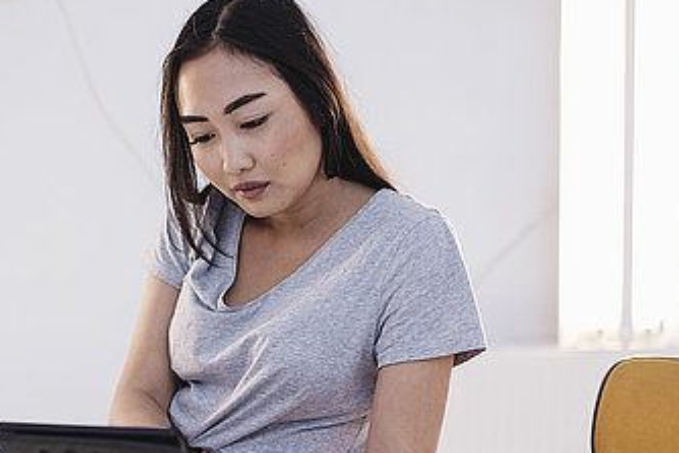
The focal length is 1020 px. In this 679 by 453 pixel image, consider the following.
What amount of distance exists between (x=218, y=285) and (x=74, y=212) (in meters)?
1.40

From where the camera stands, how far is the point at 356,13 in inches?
105

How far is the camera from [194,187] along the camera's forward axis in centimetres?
141

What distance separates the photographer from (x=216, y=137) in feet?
4.11

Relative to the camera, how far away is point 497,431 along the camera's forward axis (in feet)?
8.45

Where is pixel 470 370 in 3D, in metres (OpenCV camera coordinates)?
(0.32, 0.36, 2.54)

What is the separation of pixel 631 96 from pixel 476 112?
14.8 inches

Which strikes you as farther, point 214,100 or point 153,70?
point 153,70

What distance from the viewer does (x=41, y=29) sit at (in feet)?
8.49

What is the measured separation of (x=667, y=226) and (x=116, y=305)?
4.59ft

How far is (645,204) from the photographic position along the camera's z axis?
256 centimetres

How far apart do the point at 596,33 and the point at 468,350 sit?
5.15 feet

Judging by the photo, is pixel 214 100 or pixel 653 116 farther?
pixel 653 116

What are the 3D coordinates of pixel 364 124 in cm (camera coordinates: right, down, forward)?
(6, -26, 268)

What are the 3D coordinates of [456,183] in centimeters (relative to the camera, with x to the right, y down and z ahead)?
(30, -11, 271)

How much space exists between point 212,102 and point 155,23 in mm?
1479

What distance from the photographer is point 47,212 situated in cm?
261

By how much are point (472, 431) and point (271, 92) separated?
1.55 m

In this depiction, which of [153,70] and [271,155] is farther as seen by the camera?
[153,70]

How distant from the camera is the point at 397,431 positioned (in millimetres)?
1143

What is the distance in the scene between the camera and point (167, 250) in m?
1.42
